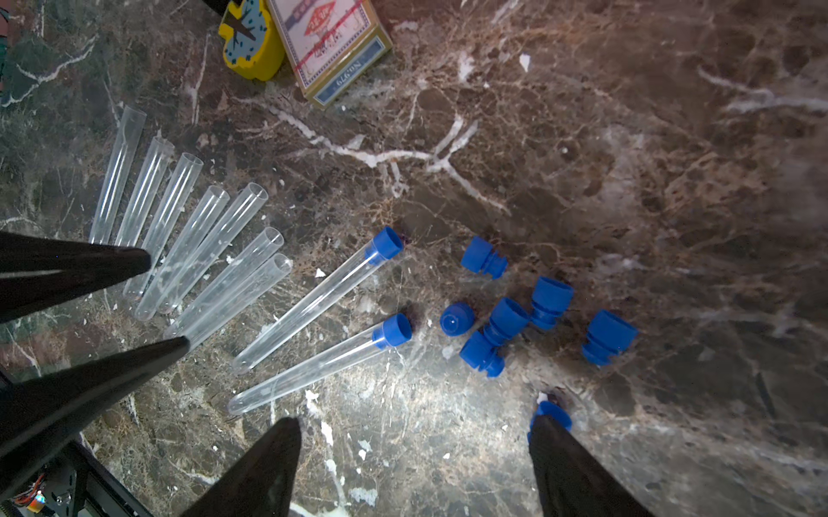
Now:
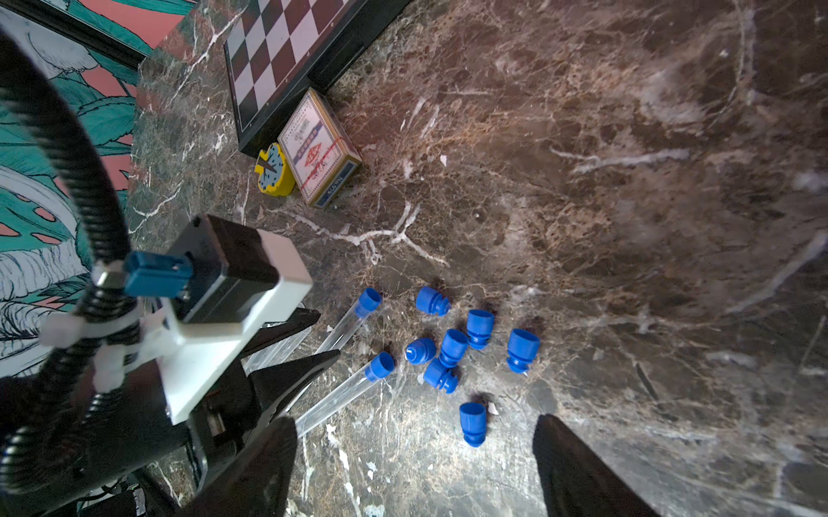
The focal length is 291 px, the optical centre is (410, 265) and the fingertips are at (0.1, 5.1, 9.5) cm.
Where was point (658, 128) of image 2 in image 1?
out of view
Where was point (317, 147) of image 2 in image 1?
[328, 7]
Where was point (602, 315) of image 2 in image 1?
[724, 308]
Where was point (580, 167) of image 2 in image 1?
[739, 104]
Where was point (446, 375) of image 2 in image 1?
[493, 355]
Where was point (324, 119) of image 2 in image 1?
out of view
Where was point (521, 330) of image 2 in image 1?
[607, 312]
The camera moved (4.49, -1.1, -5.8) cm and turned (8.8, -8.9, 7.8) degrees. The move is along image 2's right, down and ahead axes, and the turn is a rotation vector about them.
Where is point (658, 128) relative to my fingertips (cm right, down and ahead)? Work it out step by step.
In image 1: out of view, so can't triangulate
Depth ~ 14.4 cm
Right of the camera ~ 12.4 cm
Down from the camera ~ -6.4 cm
From the fingertips = (right, down, depth) - fingertips = (12.4, -6.4, 14.4) - (0.1, 5.1, 9.5) = (12.3, -11.5, 4.9) cm
Between the fingers? no
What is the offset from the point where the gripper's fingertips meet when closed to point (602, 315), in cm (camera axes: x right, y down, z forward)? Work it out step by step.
In image 1: (724, 308)
Lens distortion: small
Corrected for the turn = (724, 308) rotated by (-8.8, 8.9, -7.8) degrees = (862, 312)
Parallax in x = 862 - 602 = 260 px
Pixels from centre = 862 - 410 = 452 px
Depth = (focal length * move right - pixels from centre * move ahead) / parallax = (291 * 4.49 - 452 * (-5.8)) / 260 = (1306.59 - (-2621.6)) / 260 = 3928.19 / 260 = 15.1 cm
Right of the camera ~ 10.0 cm
Down from the camera ~ 2.4 cm
From the fingertips = (right, down, depth) - fingertips = (10.0, 2.4, 15.1) - (0.1, 5.1, 9.5) = (9.9, -2.7, 5.6) cm
Between the fingers? no
